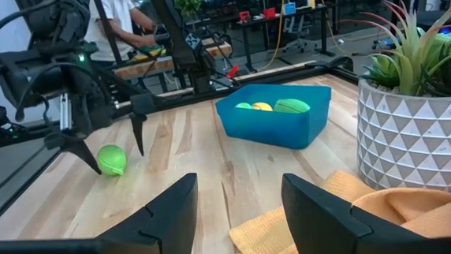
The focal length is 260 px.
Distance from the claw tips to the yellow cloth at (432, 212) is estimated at 8.7 in.
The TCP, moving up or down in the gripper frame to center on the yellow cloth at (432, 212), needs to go 3.4 in down.
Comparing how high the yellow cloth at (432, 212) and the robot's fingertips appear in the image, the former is lower.
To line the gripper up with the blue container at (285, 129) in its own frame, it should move 3.5 in to the right and 2.8 in down.
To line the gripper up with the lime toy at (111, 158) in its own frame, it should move 8.1 in to the left and 5.2 in down.
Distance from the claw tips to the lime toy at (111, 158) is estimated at 15.7 in.
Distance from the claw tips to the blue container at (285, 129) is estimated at 12.4 in.
